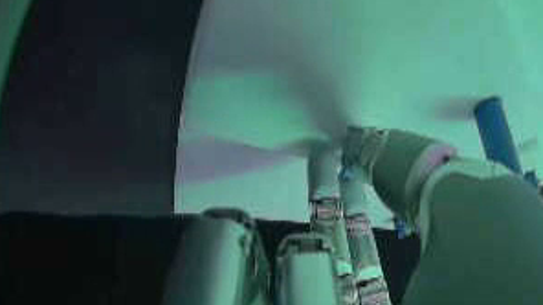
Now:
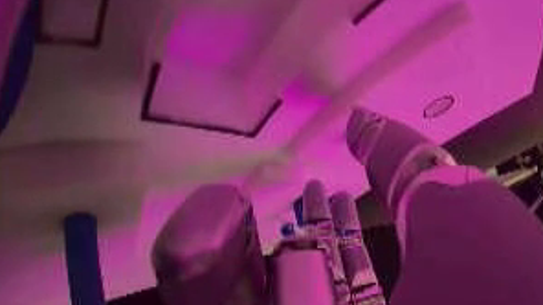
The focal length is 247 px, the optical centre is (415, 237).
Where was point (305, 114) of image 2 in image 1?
out of view
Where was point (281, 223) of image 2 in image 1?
hidden
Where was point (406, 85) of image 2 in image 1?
out of view
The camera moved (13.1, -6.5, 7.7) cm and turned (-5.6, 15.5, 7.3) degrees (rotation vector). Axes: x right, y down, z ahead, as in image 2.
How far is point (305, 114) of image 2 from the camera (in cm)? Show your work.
Match in image 1: out of view, so can't triangulate
Depth ≈ 10.7 cm
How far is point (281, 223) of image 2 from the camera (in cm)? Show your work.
Match in image 1: hidden, so can't triangulate
Depth ≈ 22.4 cm
